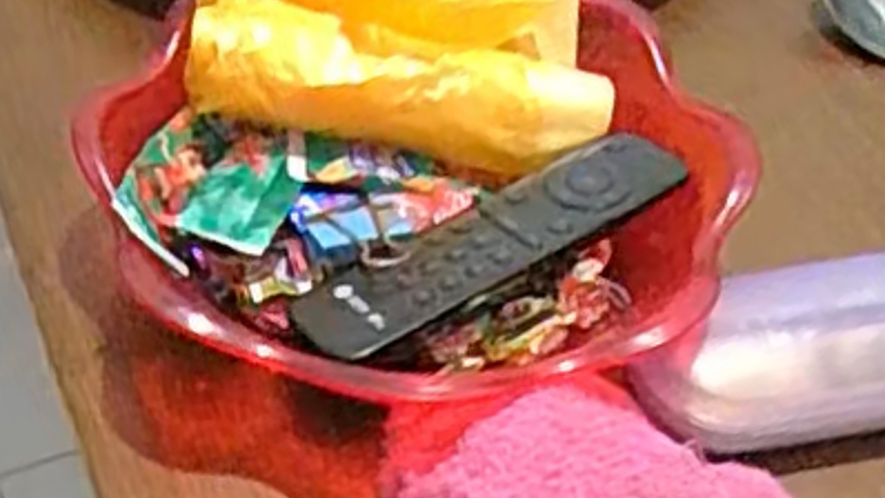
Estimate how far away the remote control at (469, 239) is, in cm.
42.3
